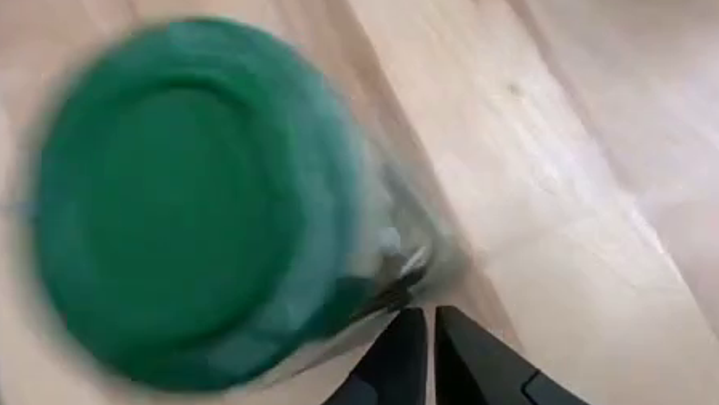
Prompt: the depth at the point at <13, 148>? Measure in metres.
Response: 0.208 metres.

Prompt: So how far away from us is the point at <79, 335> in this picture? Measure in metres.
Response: Roughly 0.063 metres from the viewpoint.

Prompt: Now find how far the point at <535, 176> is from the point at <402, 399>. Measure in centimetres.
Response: Roughly 10.5 centimetres in a straight line.

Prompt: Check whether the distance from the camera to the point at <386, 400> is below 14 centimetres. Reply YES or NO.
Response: YES

